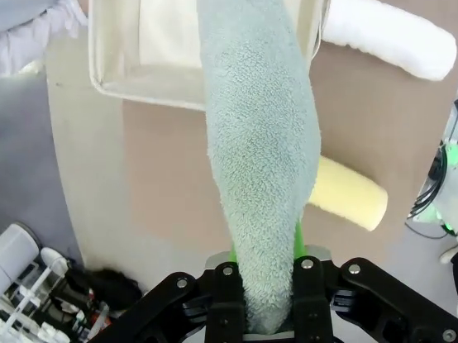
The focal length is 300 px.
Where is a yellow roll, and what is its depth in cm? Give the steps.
Location: (343, 193)
Endpoints: (337, 215), (358, 173)
Span in pixels = sqrt((358 - 337)**2 + (215 - 173)**2) = 47 px
Actual span ~ 7.9 cm
Distance from the camera = focal length * actual span / span in pixels = 300 * 7.9 / 47 = 50.4 cm
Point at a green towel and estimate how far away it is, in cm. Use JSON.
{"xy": [263, 127], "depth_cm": 12.9}
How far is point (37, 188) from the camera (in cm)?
194.3
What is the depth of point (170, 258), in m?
1.983
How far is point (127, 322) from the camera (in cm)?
8.1
